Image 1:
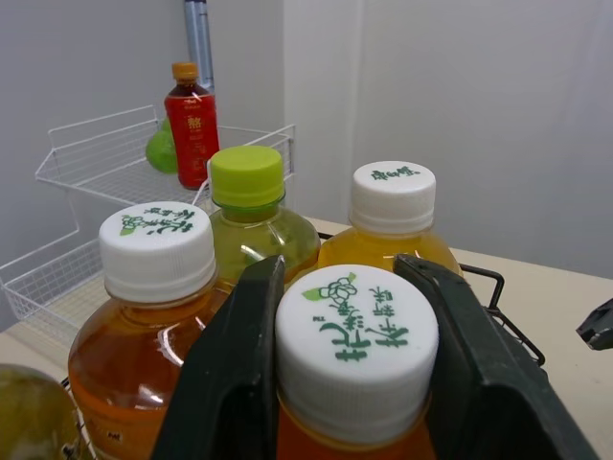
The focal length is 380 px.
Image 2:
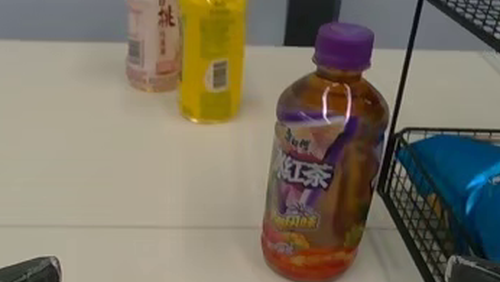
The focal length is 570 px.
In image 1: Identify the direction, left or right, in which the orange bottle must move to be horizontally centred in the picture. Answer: right
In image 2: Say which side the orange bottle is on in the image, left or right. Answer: right
